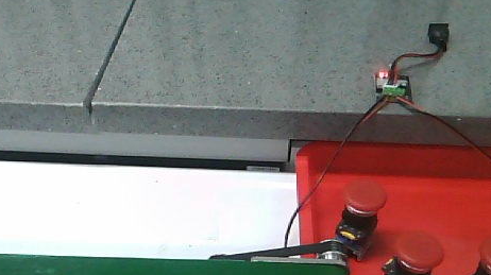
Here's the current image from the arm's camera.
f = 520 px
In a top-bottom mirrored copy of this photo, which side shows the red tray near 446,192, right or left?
right

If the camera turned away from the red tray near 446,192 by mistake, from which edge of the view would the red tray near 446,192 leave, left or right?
right

